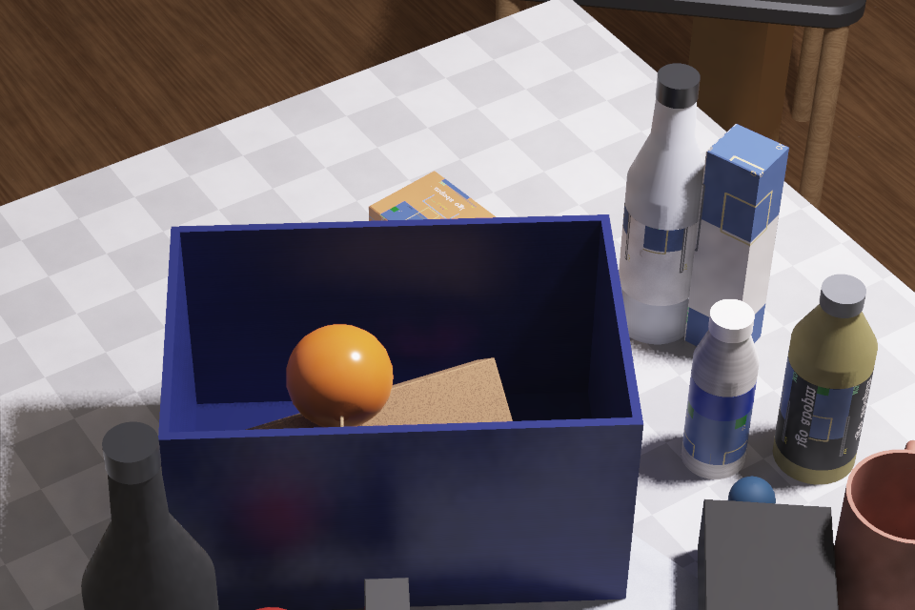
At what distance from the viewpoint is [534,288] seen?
1.53m

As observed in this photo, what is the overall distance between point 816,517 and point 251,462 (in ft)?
1.26

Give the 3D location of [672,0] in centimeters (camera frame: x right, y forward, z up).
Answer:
(24.5, 248.4, 34.7)

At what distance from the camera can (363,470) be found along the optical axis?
1.37m

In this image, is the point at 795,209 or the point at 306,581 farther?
the point at 795,209

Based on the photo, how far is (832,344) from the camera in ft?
4.82

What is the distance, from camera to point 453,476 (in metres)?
1.38

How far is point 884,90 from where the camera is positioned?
3111 millimetres

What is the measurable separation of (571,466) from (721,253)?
272mm

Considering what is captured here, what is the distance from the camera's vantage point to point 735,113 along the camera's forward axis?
9.493ft

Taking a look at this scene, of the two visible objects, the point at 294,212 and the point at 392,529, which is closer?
the point at 392,529

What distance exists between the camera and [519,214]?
1.76 meters

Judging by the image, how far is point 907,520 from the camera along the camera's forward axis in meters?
1.49

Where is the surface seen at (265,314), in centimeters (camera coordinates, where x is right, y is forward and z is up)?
(-13.5, 153.6, -0.6)

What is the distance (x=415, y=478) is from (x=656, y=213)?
12.19 inches

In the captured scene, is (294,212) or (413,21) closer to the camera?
(294,212)

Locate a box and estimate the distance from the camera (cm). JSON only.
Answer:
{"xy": [736, 227], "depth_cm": 155.3}

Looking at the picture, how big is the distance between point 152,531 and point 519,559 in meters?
0.33
